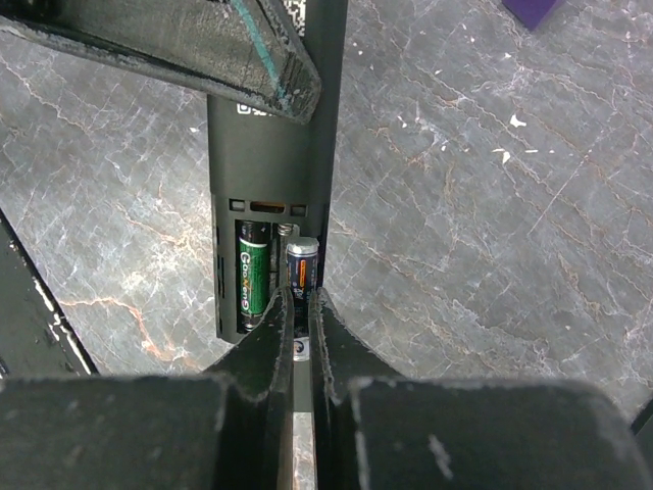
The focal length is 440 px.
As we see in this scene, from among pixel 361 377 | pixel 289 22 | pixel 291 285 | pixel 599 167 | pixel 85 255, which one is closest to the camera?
pixel 361 377

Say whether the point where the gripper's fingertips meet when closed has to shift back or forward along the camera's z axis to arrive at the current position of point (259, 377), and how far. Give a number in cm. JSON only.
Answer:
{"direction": "back", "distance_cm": 7.4}

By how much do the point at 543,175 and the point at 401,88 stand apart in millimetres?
113

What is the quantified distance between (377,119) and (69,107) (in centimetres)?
23.2

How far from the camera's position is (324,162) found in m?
0.138

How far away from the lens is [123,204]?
322 millimetres

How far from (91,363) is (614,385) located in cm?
36.8

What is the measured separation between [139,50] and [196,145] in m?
0.212

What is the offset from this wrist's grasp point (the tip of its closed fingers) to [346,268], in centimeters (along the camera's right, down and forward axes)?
(2.2, 0.0, 16.2)

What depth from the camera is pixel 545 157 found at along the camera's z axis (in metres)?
0.304

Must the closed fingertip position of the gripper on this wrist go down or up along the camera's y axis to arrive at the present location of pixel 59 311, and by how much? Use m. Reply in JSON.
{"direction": "down", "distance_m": 0.033}

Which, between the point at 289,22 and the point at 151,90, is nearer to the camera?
the point at 289,22

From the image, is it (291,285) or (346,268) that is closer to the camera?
(291,285)

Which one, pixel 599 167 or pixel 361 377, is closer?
pixel 361 377

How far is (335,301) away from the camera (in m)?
0.311

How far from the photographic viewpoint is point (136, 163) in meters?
0.322

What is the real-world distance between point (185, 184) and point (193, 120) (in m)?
0.047

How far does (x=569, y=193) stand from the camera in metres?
0.303

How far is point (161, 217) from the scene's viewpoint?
0.320 metres

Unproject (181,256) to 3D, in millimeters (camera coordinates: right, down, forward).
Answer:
(-107, 9, 318)

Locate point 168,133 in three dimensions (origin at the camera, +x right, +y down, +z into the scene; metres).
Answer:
(-0.117, -0.083, 0.321)

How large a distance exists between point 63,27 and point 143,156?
22.4cm

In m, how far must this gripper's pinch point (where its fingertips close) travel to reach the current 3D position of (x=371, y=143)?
0.189

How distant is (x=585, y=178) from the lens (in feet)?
0.993

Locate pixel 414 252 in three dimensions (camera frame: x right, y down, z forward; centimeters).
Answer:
(6.1, 0.5, 30.8)

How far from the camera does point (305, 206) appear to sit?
0.141m

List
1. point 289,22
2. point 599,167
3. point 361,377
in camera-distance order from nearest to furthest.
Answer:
point 361,377
point 289,22
point 599,167
